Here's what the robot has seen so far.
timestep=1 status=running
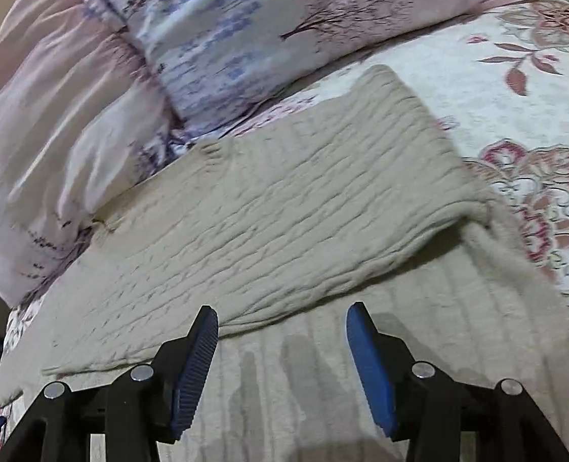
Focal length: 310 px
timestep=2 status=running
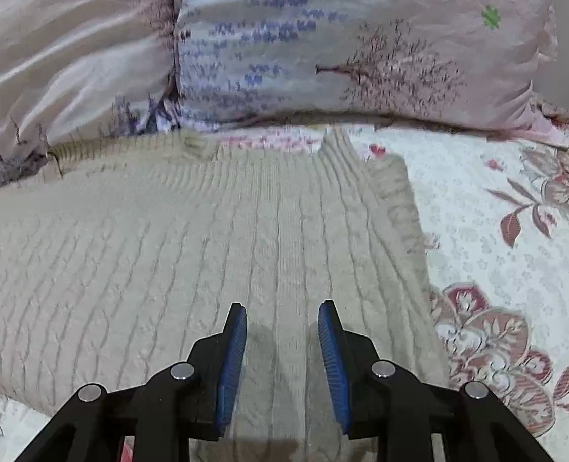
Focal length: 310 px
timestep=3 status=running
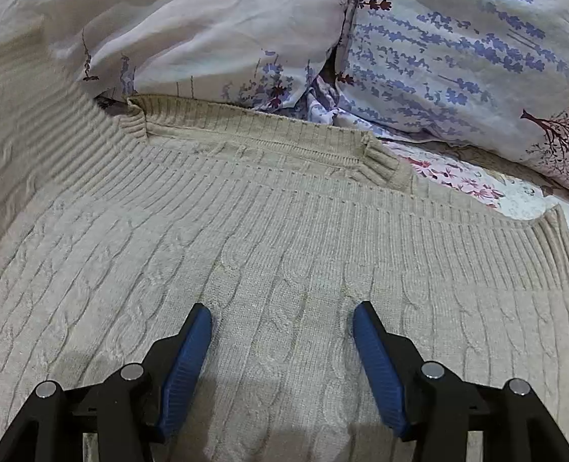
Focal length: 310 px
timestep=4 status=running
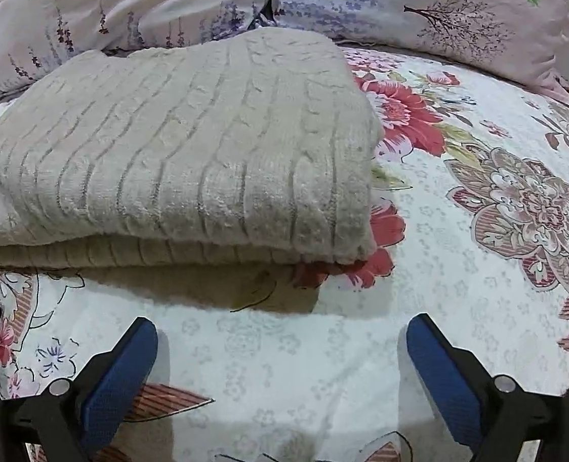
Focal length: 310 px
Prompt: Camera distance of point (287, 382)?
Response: 10.0 cm or so.

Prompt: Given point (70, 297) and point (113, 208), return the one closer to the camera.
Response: Going with point (113, 208).

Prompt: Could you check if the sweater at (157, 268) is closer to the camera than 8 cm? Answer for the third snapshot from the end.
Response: No

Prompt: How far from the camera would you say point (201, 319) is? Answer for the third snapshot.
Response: It's 9.9 cm away.

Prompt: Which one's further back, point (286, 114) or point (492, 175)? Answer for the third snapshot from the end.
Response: Looks like point (286, 114).

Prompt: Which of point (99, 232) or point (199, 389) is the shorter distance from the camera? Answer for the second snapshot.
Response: Point (199, 389) is closest.

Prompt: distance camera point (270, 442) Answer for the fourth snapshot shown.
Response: Maybe 8.6 cm.

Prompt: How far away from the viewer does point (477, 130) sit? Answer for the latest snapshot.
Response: It's 21.1 cm away.

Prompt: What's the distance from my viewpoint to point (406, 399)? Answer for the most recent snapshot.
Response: Around 9.4 cm.

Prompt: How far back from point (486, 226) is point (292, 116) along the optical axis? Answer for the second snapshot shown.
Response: Looks like 11.2 cm.

